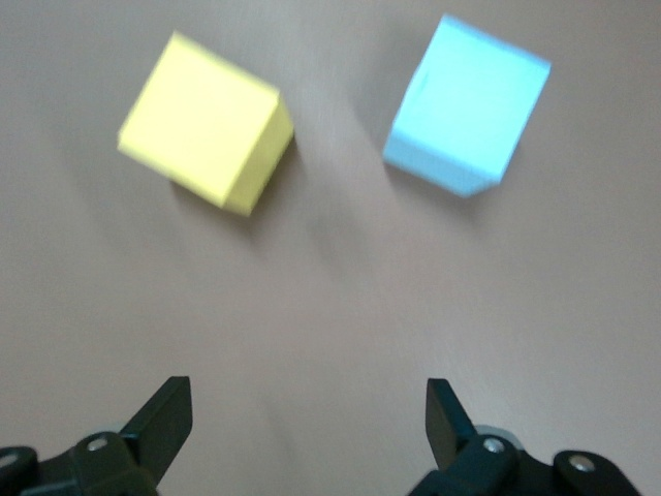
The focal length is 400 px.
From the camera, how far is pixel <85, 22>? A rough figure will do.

Approximately 26 cm.

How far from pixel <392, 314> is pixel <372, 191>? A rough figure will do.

Approximately 8 cm.

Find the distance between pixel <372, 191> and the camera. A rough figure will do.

Approximately 26 cm.

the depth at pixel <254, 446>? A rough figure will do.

Approximately 26 cm.

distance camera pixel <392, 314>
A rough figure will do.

Approximately 26 cm.

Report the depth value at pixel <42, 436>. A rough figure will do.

Approximately 27 cm.

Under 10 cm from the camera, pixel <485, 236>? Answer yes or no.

No.

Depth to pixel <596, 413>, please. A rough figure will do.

Approximately 26 cm.

